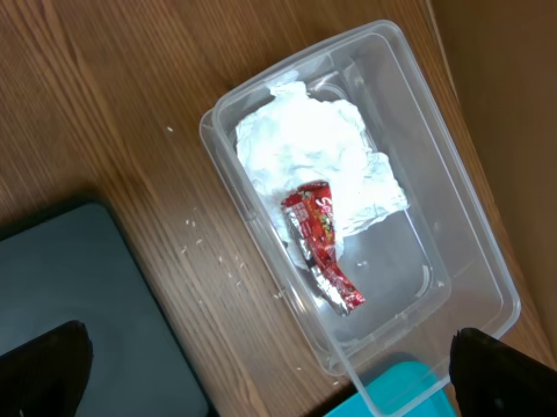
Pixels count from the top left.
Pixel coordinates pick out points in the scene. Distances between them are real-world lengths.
Euclidean point [52, 138]–point [114, 382]: 239 millimeters
estimated depth of point [38, 272]: 337 millimeters
point [237, 238] camera range: 393 millimeters
point [114, 382] camera range: 359 millimeters
point [52, 138] camera range: 340 millimeters
distance from camera to point [134, 372]: 364 millimeters
estimated depth of point [230, 225]: 391 millimeters
